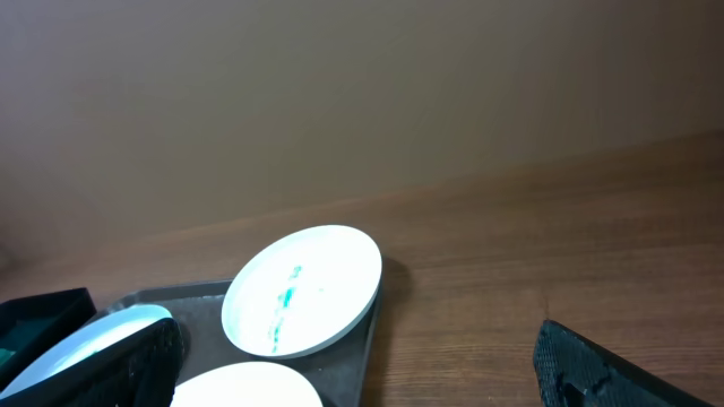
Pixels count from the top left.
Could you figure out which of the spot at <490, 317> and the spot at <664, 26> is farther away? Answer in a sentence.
Of the pair the spot at <490, 317> and the spot at <664, 26>, the one farther out is the spot at <664, 26>.
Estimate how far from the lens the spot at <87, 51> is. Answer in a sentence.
The z-distance from the camera to the spot at <87, 51> is 58.4cm.
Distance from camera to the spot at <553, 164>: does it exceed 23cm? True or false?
true
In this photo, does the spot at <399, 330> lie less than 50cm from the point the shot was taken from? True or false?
true
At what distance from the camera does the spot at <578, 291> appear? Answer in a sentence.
The spot at <578, 291> appears at a camera distance of 32.6cm.
